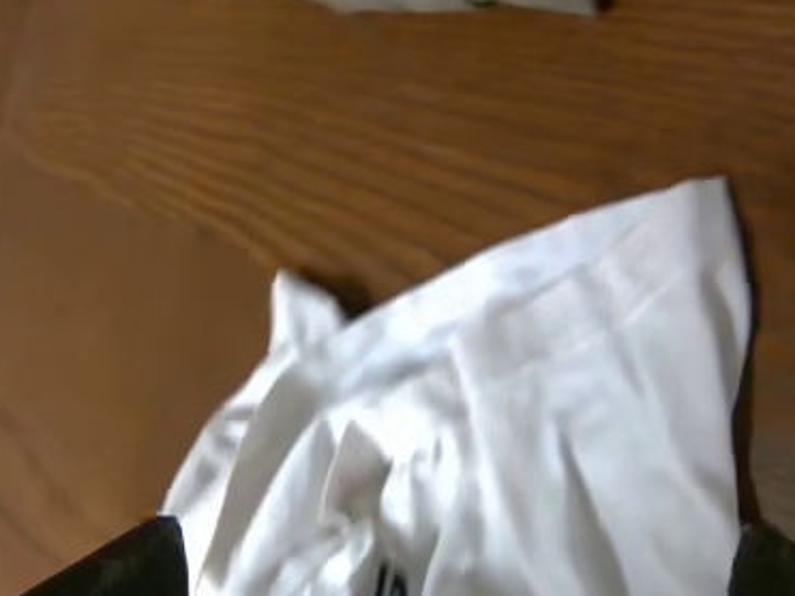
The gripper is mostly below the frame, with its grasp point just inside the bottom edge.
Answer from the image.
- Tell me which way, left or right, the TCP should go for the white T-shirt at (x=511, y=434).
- Right
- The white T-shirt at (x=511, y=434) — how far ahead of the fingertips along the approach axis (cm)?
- 12 cm
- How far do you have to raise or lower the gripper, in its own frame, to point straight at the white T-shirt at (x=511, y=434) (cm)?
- 6 cm down
